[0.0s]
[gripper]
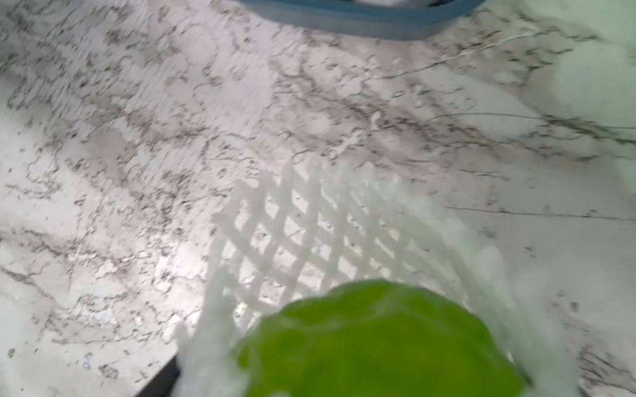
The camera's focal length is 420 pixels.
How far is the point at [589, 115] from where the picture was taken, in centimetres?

21.6 centimetres.

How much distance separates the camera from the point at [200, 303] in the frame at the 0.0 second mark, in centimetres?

25.0 centimetres.

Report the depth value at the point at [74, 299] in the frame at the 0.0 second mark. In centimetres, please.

25.9 centimetres.

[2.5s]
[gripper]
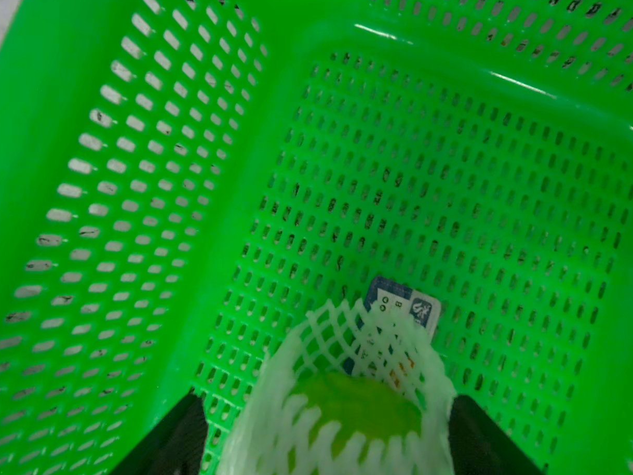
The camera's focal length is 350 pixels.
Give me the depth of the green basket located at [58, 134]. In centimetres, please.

9.4 centimetres.

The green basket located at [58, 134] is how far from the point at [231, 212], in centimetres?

8.3 centimetres.

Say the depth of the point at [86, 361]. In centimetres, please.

13.3 centimetres.

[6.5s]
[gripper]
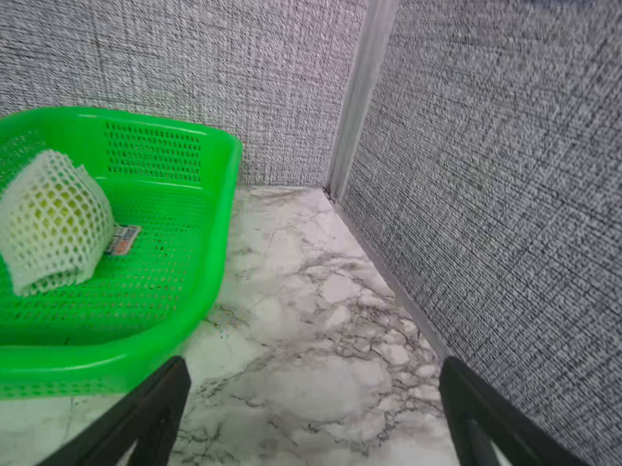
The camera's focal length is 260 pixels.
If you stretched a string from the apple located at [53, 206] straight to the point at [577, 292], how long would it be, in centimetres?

47.9 centimetres.

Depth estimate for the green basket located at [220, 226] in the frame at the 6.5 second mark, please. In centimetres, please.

23.1 centimetres.

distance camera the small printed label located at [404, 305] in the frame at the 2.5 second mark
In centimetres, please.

16.0 centimetres.

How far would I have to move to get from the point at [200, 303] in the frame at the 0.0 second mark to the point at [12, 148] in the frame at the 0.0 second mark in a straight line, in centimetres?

13.9 centimetres.

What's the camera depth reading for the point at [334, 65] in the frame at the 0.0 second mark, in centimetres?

23.5 centimetres.

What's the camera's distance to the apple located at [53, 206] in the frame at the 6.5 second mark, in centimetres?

24.5 centimetres.

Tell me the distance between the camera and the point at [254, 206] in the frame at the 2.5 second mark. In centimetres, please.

17.0 centimetres.

